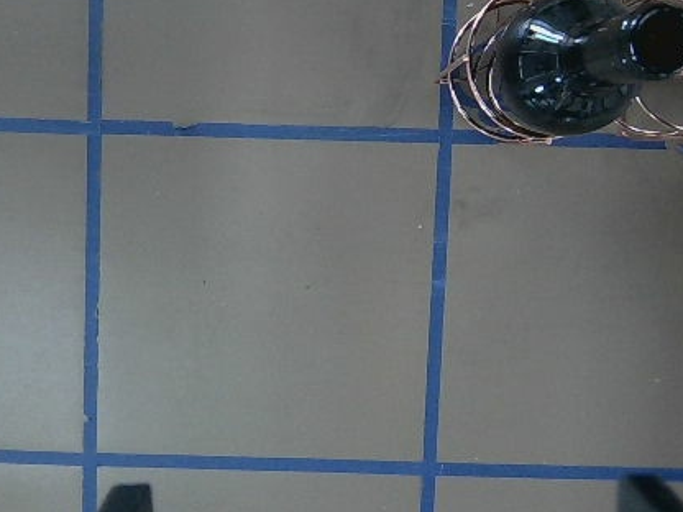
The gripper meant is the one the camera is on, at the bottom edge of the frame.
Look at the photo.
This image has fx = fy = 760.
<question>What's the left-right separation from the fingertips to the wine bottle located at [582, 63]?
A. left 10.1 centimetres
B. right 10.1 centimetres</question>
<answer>B</answer>
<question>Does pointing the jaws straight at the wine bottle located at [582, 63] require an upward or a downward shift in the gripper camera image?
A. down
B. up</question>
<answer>B</answer>
